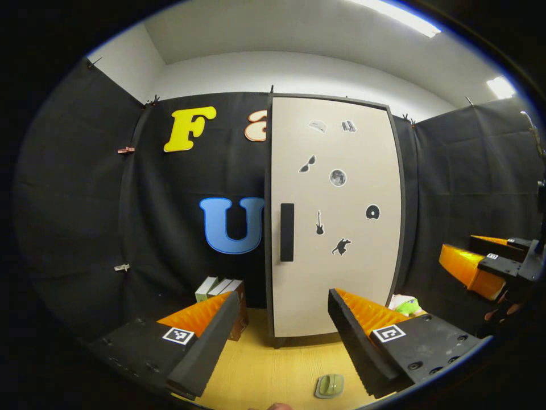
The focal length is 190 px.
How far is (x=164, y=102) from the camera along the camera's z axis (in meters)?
0.847

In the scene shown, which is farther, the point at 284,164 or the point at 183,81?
the point at 183,81

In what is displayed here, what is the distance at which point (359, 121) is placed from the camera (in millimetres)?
426

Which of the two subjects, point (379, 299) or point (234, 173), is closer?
point (379, 299)

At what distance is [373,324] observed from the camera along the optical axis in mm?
76

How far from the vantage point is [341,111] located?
0.433 meters

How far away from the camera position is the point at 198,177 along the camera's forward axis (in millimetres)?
852

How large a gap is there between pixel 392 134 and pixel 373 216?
0.932 feet

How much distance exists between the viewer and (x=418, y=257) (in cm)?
83.8

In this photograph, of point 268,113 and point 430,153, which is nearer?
point 268,113

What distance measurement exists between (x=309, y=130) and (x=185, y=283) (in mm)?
986

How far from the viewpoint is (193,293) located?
82.4cm

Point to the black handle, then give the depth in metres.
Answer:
[286, 232], 0.414 metres

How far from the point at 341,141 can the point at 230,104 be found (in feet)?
2.544

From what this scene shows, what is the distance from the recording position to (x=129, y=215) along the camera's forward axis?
0.751 meters

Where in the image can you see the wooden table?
(265, 370)

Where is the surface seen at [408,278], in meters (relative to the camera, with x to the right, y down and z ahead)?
(0.893, 0.551, 0.866)

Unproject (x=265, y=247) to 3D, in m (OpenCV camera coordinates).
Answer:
(-0.019, 0.122, 0.451)

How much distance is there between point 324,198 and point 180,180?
2.421 feet
